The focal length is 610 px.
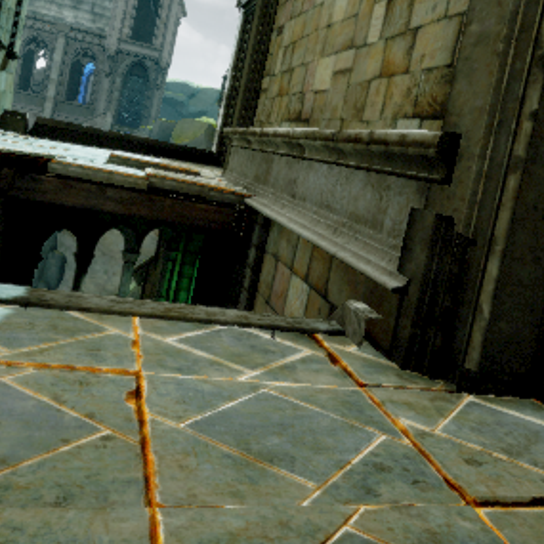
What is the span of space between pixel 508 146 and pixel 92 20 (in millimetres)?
48620

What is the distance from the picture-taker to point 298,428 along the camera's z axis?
2480 mm

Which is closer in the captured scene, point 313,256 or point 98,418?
point 98,418

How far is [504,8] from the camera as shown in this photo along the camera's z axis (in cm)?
301

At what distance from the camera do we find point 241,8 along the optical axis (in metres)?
14.4

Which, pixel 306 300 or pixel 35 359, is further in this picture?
pixel 306 300

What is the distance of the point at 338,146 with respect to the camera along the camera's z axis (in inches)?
189

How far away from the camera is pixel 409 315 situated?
337 centimetres

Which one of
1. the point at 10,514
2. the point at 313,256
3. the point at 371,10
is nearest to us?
the point at 10,514

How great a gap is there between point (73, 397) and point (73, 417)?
0.16 m

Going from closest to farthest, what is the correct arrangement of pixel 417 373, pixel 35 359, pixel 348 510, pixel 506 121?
pixel 348 510 < pixel 35 359 < pixel 506 121 < pixel 417 373

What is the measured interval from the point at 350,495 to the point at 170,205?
18.6ft

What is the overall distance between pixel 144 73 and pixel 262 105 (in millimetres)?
47393

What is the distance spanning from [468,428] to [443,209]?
1248mm

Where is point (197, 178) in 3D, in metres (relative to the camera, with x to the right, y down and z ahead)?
(-0.93, -1.24, 8.03)

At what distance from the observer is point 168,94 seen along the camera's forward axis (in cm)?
6392

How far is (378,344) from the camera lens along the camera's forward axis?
367 cm

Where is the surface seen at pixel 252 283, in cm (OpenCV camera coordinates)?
(-17, 10, 660)

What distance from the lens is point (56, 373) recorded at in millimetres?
2654

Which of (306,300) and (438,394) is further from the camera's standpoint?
(306,300)

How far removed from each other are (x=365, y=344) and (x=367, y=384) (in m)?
0.71

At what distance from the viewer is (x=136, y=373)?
9.08 ft

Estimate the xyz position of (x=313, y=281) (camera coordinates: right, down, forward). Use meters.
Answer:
(0.36, 0.06, 4.93)
